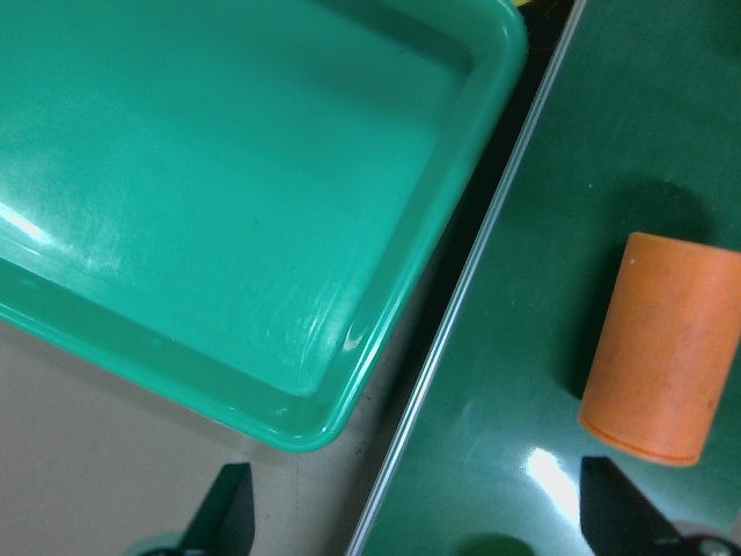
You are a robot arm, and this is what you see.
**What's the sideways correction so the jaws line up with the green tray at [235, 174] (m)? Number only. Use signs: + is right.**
-0.085

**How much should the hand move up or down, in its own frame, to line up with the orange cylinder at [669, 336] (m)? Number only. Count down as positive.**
-0.033

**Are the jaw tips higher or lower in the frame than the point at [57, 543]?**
higher

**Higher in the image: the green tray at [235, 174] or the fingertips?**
the green tray at [235, 174]

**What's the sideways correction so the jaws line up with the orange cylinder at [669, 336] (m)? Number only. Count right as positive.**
+0.094

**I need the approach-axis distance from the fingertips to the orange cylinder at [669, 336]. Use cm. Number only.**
3.6

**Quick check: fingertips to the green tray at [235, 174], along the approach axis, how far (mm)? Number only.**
137

